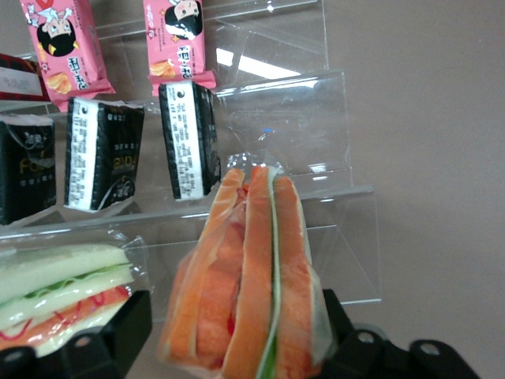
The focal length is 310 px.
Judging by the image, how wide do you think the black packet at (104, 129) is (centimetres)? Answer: Just about 5.0 cm.
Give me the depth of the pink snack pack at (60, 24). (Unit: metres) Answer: Depth: 0.255 m.
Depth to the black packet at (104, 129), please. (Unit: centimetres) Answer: That's 19.6 cm.
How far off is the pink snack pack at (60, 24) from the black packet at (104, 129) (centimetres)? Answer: 13.6 cm
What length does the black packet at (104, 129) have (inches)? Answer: I'd say 2.9 in.
